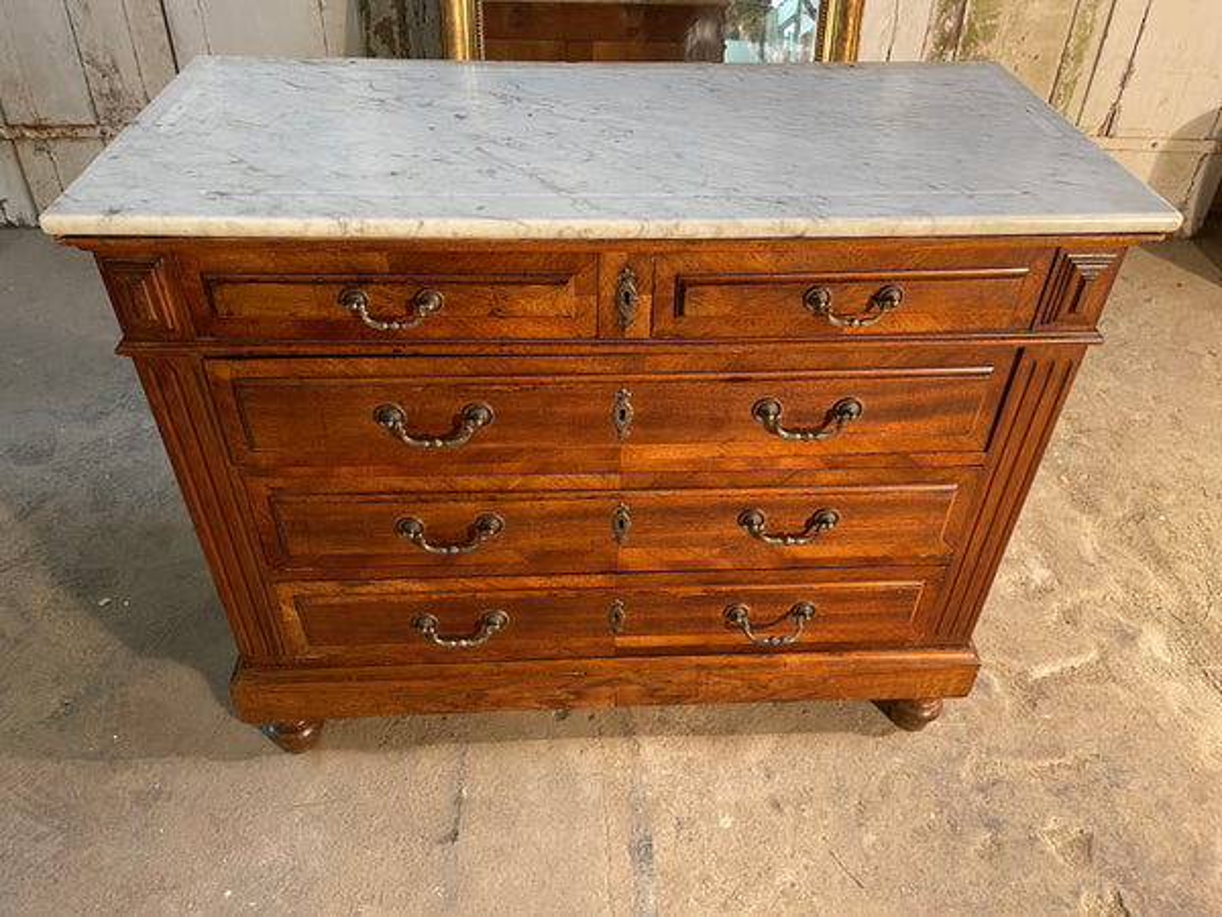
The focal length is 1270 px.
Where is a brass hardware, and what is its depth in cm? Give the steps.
Location: (457, 441)
Edge pixels: (377, 424), (493, 418)
Span in pixels = √((493 - 377)² + (424 - 418)²) = 116 px
True span ≈ 12.9 cm
Distance from the camera = focal length · true span / span in pixels = 1270 · 12.9 / 116 = 141.2 cm
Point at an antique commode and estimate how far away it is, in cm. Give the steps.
Location: (605, 367)
Edge pixels: (141, 375), (1078, 359)
Span in pixels = √((1078 - 141)² + (375 - 359)²) = 937 px
True span ≈ 106.5 cm
Distance from the camera = focal length · true span / span in pixels = 1270 · 106.5 / 937 = 144.3 cm
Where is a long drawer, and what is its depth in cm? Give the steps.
Location: (587, 416)
Edge pixels: (220, 416), (996, 410)
Span in pixels = √((996 - 220)² + (416 - 410)²) = 776 px
True span ≈ 87.4 cm
Distance from the camera = focal length · true span / span in pixels = 1270 · 87.4 / 776 = 143.0 cm
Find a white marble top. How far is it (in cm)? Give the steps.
Location: (597, 155)
Edge pixels: (100, 155), (1176, 212)
Span in pixels = √((1176 - 100)² + (212 - 155)²) = 1078 px
True span ≈ 120.1 cm
Distance from the camera = focal length · true span / span in pixels = 1270 · 120.1 / 1078 = 141.5 cm
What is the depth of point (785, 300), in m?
1.36
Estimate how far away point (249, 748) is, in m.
1.74
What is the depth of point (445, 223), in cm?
126.8
